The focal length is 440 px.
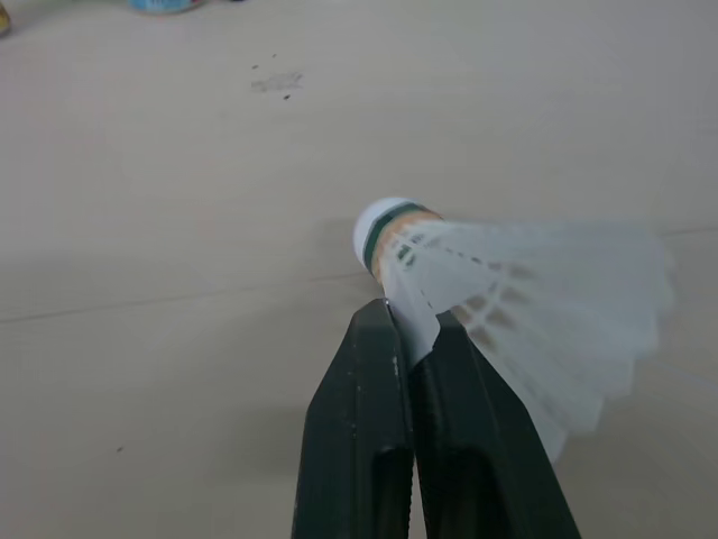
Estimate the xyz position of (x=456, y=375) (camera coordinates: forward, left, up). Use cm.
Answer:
(6.6, -1.5, -1.6)

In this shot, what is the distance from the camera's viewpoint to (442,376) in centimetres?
6.6

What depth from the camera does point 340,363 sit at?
0.234ft

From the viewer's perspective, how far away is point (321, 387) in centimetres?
6.8

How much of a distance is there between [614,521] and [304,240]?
113 millimetres

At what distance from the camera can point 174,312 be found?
0.133m

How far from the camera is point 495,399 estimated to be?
6.4 cm

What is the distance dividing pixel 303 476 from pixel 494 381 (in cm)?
3.1

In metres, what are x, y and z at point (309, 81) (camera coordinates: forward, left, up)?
(0.235, 0.026, 0.102)

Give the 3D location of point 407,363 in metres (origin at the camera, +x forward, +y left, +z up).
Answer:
(0.073, -0.008, -0.015)

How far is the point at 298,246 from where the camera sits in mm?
150

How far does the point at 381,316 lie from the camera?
0.080 m

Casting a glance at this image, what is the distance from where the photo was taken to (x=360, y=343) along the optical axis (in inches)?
2.85

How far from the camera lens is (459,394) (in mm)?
64
